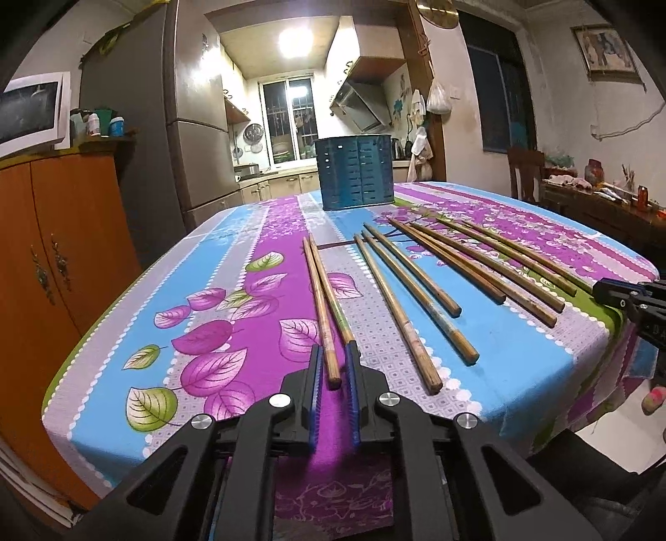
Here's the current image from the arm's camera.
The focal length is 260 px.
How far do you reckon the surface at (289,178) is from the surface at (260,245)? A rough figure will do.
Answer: Around 303cm, point to point.
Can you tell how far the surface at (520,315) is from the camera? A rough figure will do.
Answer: Close to 14cm.
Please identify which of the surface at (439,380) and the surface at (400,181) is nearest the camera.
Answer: The surface at (439,380) is nearer the lens.
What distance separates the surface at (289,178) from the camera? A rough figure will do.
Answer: 305cm.
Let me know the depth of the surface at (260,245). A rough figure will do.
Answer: Estimated at 33cm.
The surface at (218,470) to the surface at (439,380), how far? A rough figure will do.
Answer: approx 10cm
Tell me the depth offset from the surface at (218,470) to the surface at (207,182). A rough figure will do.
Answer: Just about 86cm.
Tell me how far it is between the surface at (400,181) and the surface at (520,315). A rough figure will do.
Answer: Close to 184cm.
